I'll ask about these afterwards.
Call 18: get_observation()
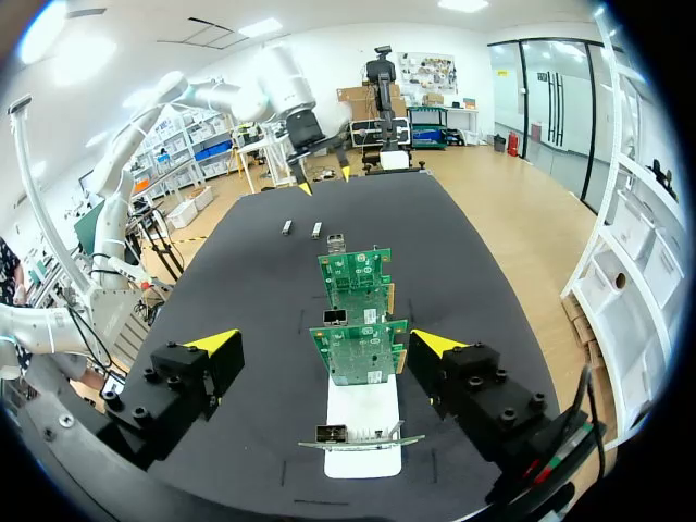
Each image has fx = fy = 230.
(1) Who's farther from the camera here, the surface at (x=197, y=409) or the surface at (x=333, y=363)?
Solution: surface at (x=333, y=363)
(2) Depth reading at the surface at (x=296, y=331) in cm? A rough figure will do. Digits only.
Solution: 32
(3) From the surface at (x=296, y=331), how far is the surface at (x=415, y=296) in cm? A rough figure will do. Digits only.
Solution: 19
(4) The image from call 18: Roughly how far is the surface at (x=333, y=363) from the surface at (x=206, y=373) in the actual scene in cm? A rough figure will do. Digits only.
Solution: 13
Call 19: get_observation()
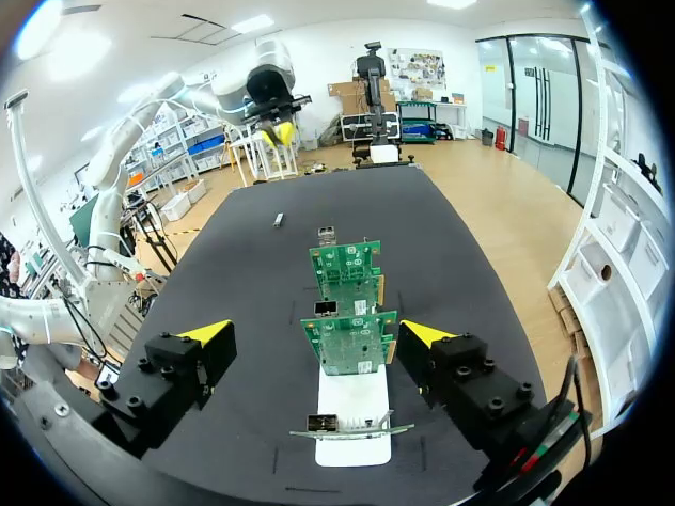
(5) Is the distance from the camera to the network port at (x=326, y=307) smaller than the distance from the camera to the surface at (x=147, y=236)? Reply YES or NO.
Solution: YES.
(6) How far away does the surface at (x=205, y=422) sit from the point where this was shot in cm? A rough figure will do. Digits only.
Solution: 19
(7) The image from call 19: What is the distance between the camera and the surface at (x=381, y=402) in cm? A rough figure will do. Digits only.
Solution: 21
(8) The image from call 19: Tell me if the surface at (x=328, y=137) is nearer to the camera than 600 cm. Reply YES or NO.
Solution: YES.
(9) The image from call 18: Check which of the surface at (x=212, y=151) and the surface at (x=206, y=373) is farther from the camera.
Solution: surface at (x=212, y=151)
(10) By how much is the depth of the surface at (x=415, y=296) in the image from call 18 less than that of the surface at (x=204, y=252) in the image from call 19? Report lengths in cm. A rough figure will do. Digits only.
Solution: 15
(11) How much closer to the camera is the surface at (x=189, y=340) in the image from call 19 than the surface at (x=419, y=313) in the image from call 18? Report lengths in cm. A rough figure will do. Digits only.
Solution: 24
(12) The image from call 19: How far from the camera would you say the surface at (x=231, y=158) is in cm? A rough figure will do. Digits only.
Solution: 336
